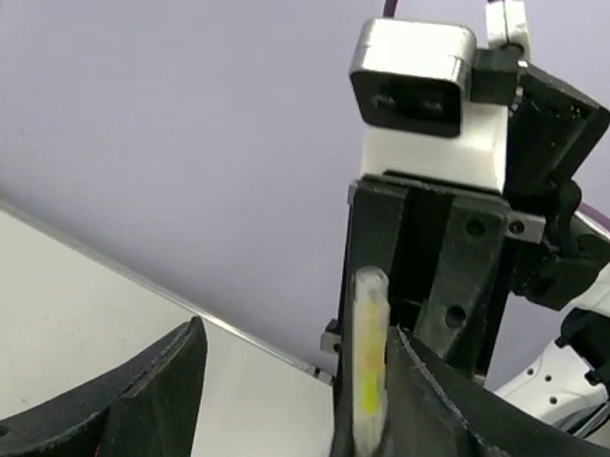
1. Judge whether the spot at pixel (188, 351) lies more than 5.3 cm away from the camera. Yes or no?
Yes
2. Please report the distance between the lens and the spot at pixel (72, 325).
The depth is 71.7 cm.
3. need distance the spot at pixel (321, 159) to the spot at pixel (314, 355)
About 33.0 cm apart.
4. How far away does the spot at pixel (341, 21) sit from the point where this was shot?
Around 69.6 cm.
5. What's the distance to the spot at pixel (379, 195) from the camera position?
The camera is 21.4 cm from the spot at pixel (379, 195).
